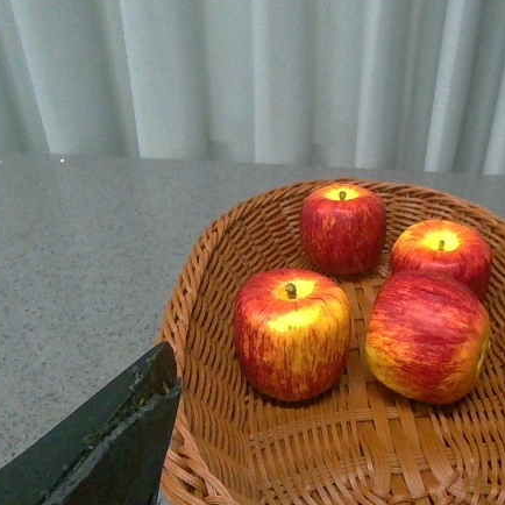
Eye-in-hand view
Does the width of the apple at (291, 314) exceed 6 in?
nope
Estimate depth: the wicker basket at (356, 454). Round it.
~9 in
